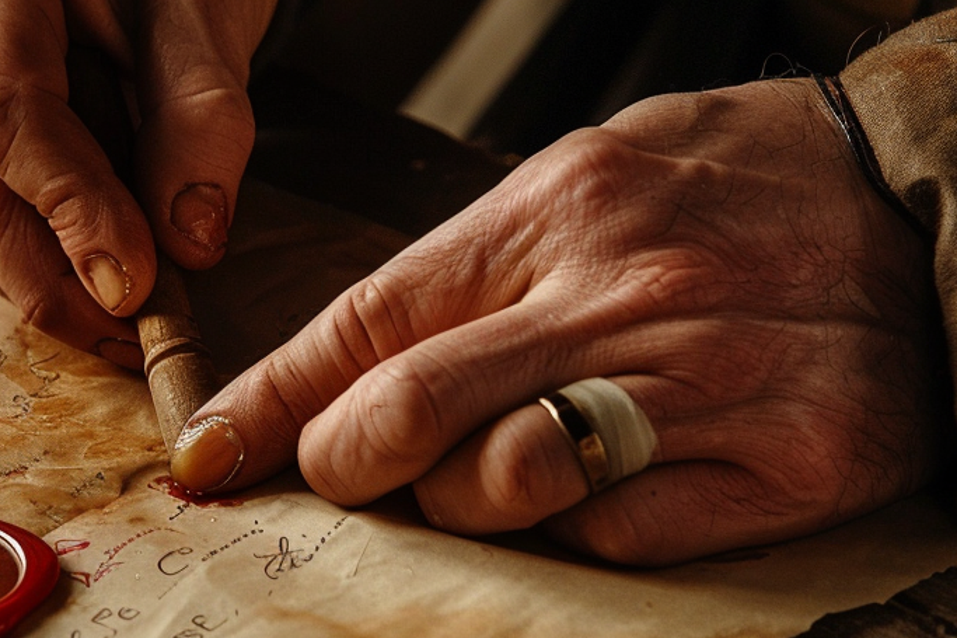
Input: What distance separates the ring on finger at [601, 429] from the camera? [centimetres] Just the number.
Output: 38.2
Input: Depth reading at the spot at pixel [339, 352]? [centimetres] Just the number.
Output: 41.0
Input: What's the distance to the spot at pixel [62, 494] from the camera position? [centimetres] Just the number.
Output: 42.5
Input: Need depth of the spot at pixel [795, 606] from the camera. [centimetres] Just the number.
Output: 38.1
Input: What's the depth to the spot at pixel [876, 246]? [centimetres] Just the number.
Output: 40.6
